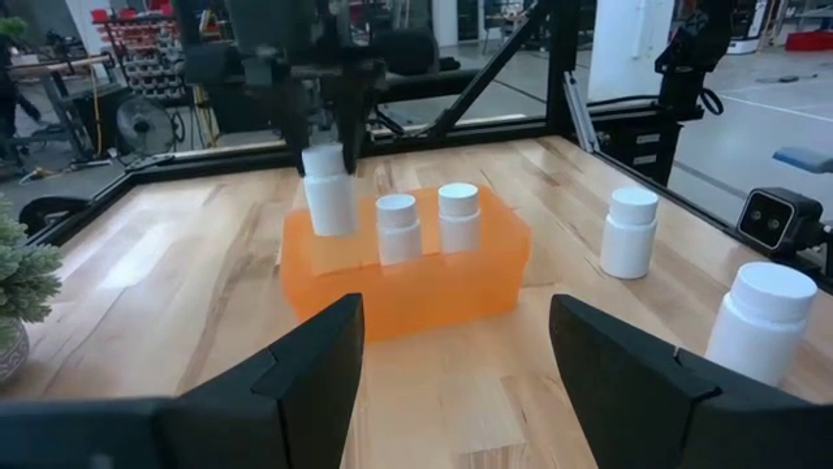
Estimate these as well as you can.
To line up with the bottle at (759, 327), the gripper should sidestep right.
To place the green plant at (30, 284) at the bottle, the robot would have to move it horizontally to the right in the image.
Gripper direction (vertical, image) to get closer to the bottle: down.
